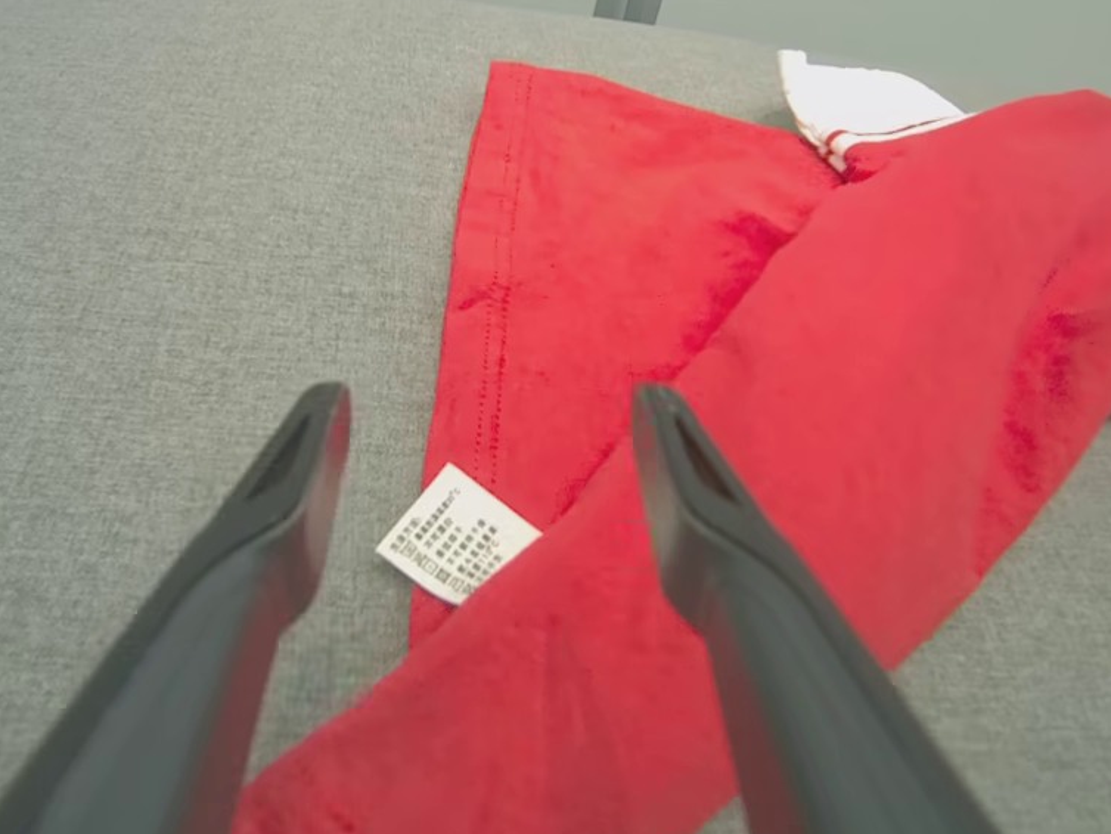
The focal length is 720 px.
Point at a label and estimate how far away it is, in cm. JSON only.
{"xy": [455, 551], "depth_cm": 15.6}
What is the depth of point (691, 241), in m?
0.23
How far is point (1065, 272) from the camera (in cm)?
21.3
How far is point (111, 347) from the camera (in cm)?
18.3
